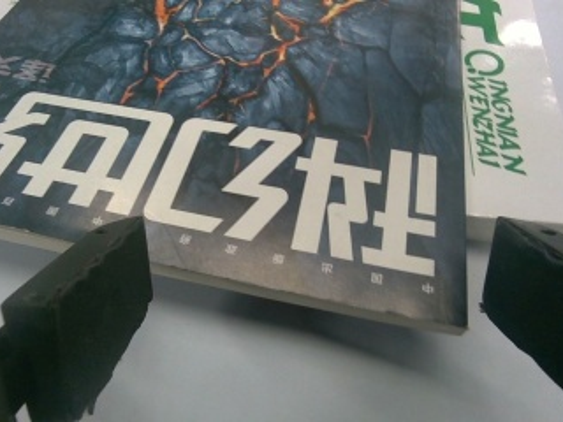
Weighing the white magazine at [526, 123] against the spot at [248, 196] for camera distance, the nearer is the spot at [248, 196].
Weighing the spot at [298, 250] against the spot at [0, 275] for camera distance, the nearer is the spot at [298, 250].
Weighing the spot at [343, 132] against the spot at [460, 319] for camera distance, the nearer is the spot at [460, 319].
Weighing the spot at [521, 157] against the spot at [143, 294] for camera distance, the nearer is the spot at [143, 294].
